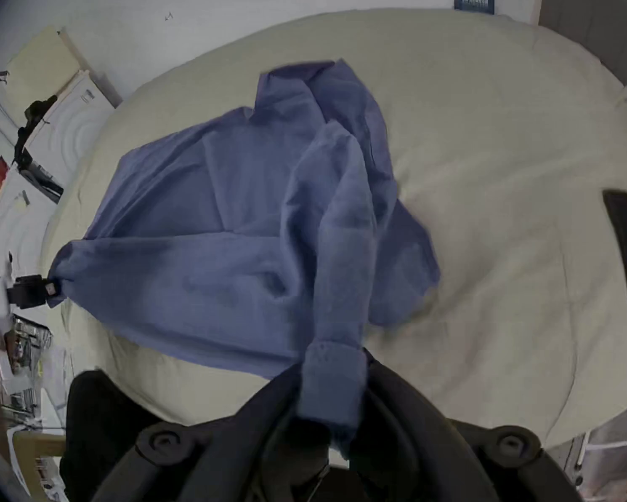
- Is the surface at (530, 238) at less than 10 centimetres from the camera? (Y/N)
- N
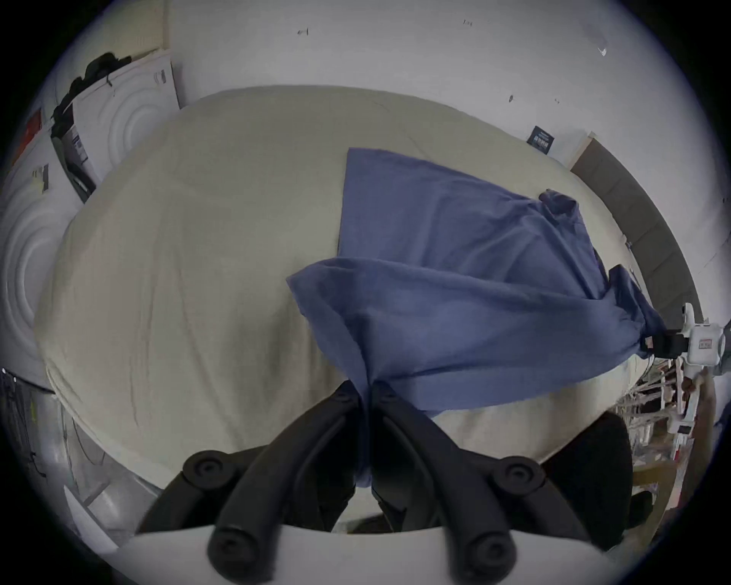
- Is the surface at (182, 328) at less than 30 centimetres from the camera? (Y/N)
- Y
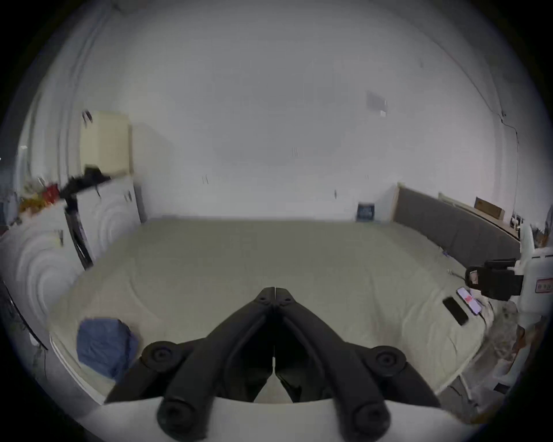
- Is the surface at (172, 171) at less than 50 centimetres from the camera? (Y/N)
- N
